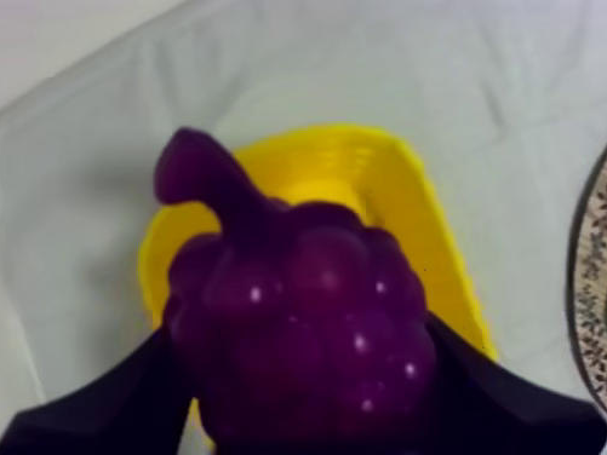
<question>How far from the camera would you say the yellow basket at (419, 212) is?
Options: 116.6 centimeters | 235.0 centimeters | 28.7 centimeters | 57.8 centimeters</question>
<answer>28.7 centimeters</answer>
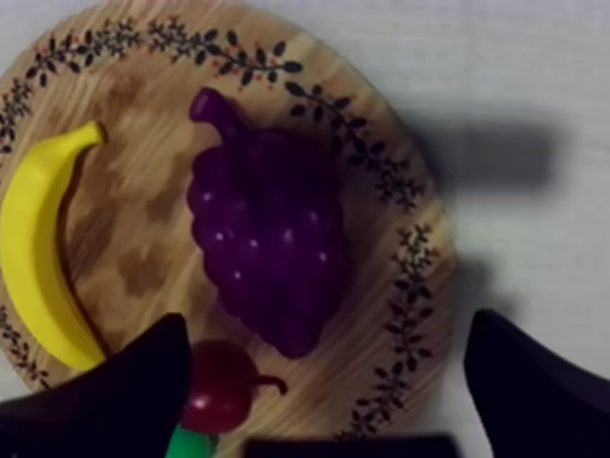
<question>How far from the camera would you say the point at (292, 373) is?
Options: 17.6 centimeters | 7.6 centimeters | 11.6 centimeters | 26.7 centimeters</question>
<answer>26.7 centimeters</answer>
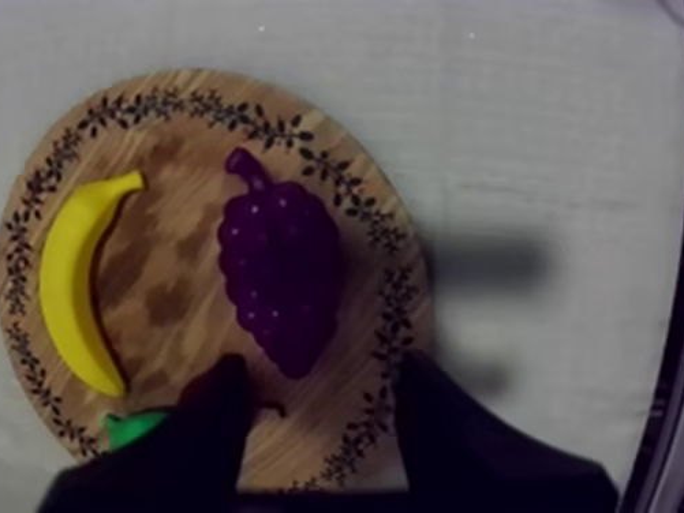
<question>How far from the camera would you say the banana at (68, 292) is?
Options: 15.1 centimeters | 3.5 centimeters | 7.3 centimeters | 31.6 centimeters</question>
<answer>31.6 centimeters</answer>
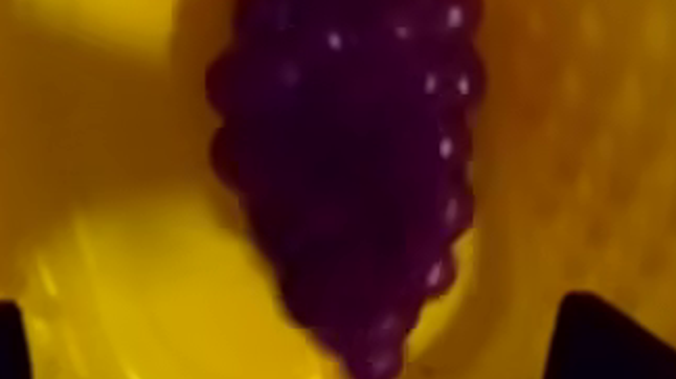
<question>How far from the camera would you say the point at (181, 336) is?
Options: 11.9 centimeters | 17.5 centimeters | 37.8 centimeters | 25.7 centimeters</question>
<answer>25.7 centimeters</answer>
